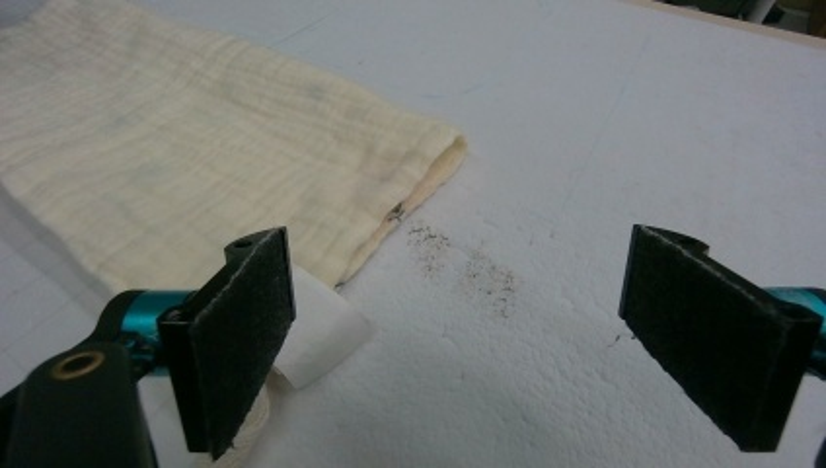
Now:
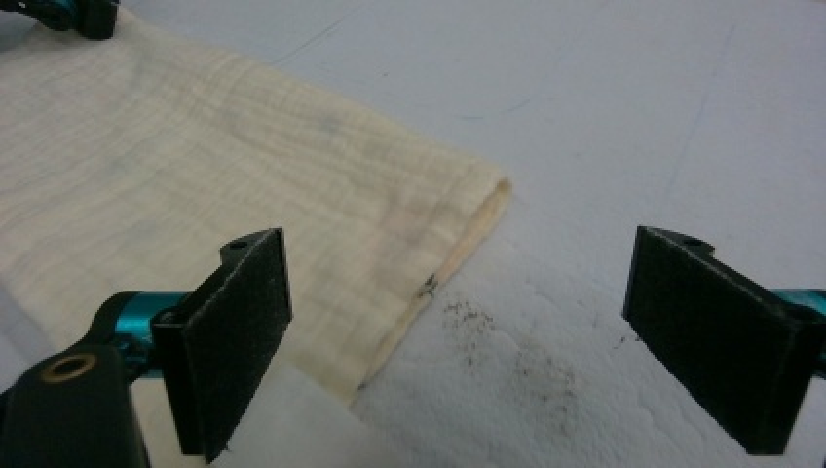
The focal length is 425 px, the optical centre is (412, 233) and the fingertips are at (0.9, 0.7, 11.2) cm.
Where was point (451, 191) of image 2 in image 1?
[419, 142]
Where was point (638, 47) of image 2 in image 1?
[573, 48]
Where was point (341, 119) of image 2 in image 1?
[326, 89]
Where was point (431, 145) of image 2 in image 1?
[402, 110]
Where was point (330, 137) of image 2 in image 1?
[316, 102]
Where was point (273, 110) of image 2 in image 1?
[266, 80]
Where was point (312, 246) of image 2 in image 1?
[300, 182]
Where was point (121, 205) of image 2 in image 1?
[128, 151]
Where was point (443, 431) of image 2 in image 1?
[407, 316]
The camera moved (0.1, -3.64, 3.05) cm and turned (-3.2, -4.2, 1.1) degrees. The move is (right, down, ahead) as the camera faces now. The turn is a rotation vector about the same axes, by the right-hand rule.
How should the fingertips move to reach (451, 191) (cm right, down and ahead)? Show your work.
Same point in image 1: (419, 142)
Lens distortion: small
Without the rotation = (419, 142) rotated by (3.2, 4.2, -1.1) degrees = (449, 116)
Parallax in y = 116 - 191 = -75 px
Pixels from centre = 116 - 233 = -117 px
Depth = (focal length * move down - pixels from centre * move ahead) / parallax = (425 * (-3.64) - (-117) * 3.05) / (-75) = (-1547 - (-356.85)) / (-75) = -1190.15 / (-75) = 15.9 cm
Right of the camera = (x - centre x) * depth / focal length = (451 - 412) * 15.9 / 425 = 1.5 cm
Down from the camera = (y - centre y) * depth / focal length = (191 - 233) * 15.9 / 425 = -1.6 cm
From the fingertips = (right, down, depth) - fingertips = (1.5, -1.6, 15.9) - (0.9, 0.7, 11.2) = (0.6, -2.3, 4.7) cm
If I closed now, would that point be between the fingertips? no
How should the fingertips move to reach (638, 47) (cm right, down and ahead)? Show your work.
Same point in image 1: (573, 48)
Lens distortion: small
Without the rotation = (573, 48) rotated by (3.2, 4.2, -1.1) degrees = (611, 9)
Parallax in y = 9 - 47 = -38 px
Pixels from centre = 9 - 233 = -224 px
Depth = (focal length * move down - pixels from centre * move ahead) / parallax = (425 * (-3.64) - (-224) * 3.05) / (-38) = (-1547 - (-683.2)) / (-38) = -863.8 / (-38) = 22.7 cm
Right of the camera = (x - centre x) * depth / focal length = (638 - 412) * 22.7 / 425 = 12.1 cm
Down from the camera = (y - centre y) * depth / focal length = (47 - 233) * 22.7 / 425 = -9.9 cm
From the fingertips = (right, down, depth) - fingertips = (12.1, -9.9, 22.7) - (0.9, 0.7, 11.2) = (11.2, -10.6, 11.5) cm
If I closed now, would that point be between the fingertips? no
